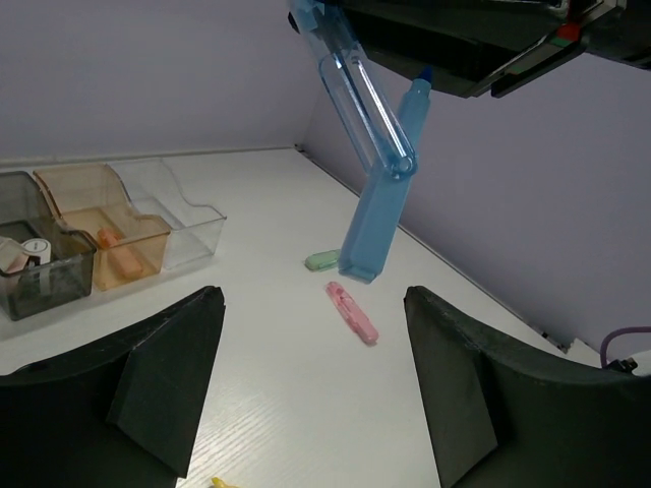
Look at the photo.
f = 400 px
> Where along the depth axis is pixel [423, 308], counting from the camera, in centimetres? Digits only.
12.4
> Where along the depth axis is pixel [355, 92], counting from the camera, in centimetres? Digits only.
12.8
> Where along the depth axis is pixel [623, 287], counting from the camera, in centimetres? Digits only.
64.2
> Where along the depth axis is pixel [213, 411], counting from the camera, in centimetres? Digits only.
36.9
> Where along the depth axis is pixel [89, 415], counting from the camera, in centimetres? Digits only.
6.9
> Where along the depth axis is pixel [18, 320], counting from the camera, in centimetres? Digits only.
37.2
